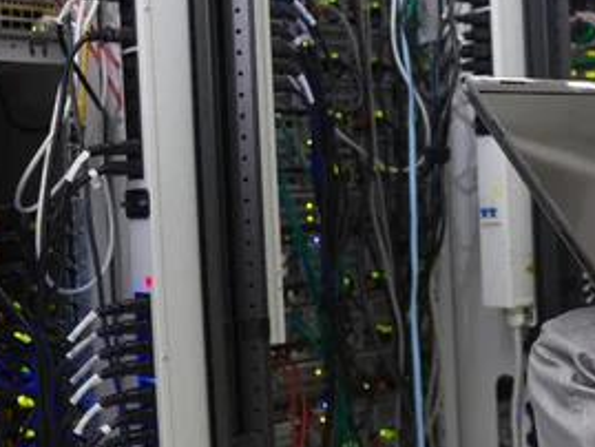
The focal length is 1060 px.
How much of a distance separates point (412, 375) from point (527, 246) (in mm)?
377

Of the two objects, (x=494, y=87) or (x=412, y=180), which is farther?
(x=412, y=180)

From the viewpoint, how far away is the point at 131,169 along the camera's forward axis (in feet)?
5.31

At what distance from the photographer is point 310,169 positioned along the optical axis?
2106 millimetres

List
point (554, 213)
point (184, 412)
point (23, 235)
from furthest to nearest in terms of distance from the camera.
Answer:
point (23, 235)
point (184, 412)
point (554, 213)

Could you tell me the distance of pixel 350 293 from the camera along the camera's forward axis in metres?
2.19

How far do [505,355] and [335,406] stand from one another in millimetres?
360

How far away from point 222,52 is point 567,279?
0.83 metres

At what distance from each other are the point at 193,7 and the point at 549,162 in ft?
2.17

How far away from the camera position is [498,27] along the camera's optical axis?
1.98m

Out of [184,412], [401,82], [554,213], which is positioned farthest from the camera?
[401,82]

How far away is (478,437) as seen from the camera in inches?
86.3

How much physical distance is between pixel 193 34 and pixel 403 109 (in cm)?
79

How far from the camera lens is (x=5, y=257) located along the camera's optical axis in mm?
1939

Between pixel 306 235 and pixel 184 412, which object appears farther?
pixel 306 235

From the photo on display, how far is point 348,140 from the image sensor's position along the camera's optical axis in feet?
7.08

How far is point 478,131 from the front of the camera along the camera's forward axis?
2051 mm

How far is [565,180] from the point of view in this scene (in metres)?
1.14

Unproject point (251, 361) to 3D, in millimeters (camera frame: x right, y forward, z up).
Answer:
(-67, 1588, -205)

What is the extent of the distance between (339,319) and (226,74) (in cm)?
67

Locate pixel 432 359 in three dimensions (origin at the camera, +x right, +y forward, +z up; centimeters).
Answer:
(29, 223, -29)

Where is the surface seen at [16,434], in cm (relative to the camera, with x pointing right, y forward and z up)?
(-49, 194, -37)
